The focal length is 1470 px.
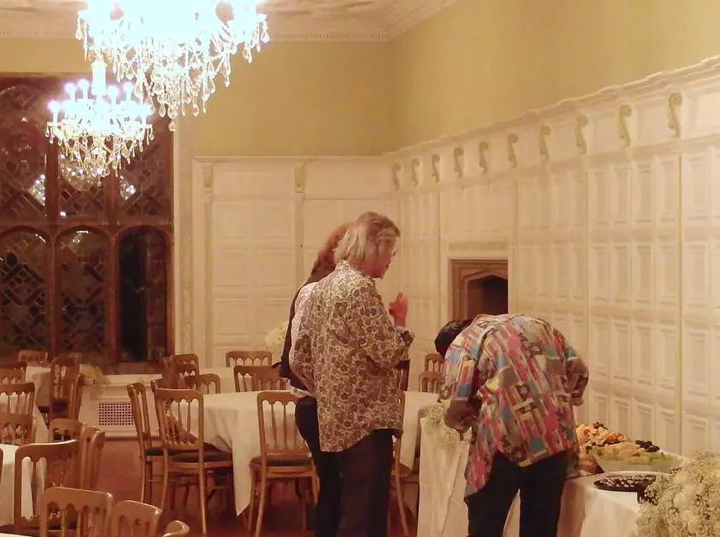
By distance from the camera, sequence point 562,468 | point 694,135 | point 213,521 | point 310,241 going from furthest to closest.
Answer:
point 310,241, point 213,521, point 694,135, point 562,468

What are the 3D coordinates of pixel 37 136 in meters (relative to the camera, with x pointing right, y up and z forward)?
(-3.38, 1.39, 15.28)

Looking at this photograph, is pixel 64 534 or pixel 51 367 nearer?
pixel 64 534

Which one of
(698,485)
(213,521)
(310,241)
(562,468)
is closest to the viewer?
(698,485)

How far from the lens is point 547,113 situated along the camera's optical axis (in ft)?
33.5

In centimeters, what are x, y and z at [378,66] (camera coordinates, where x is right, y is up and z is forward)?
(18, 212, 1555)

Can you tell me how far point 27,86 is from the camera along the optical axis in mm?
15208

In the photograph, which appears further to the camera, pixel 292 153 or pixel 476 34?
pixel 292 153

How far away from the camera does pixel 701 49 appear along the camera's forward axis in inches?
322

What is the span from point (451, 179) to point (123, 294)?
4408 millimetres

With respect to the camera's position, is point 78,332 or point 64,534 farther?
point 78,332

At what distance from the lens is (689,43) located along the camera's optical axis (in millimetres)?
8326

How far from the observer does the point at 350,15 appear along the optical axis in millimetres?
15086

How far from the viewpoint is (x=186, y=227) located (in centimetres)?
1519

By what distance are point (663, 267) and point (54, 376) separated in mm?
6505

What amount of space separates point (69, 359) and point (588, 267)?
22.5 feet

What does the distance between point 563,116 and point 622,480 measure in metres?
4.27

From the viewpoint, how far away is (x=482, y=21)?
482 inches

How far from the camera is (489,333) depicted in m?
6.27

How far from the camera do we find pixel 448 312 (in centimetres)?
1278

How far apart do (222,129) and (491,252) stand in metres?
4.58

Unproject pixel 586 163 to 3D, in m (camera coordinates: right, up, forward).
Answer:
(1.46, 0.67, 9.59)

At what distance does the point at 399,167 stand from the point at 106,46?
591 centimetres
